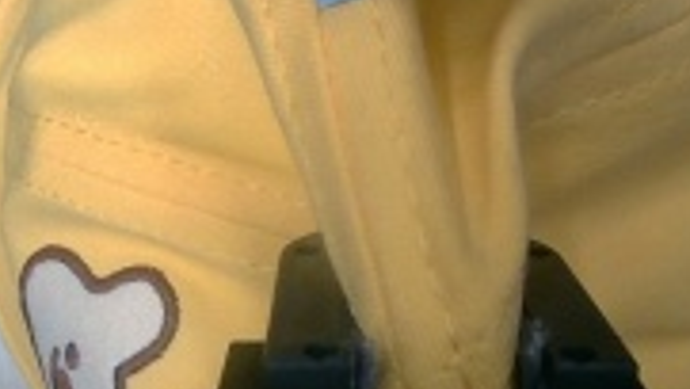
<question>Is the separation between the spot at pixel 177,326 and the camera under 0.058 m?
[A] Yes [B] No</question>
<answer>[B] No</answer>
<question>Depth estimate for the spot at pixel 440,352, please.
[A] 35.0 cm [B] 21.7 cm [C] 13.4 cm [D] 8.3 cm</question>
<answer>[D] 8.3 cm</answer>
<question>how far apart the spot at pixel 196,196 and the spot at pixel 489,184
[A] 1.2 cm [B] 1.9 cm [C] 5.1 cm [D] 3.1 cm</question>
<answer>[C] 5.1 cm</answer>
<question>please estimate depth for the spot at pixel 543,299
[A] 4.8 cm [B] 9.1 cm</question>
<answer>[B] 9.1 cm</answer>
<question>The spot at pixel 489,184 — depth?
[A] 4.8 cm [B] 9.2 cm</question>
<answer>[B] 9.2 cm</answer>
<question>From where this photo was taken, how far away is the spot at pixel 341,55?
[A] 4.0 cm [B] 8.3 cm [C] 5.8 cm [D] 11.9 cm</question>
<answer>[B] 8.3 cm</answer>
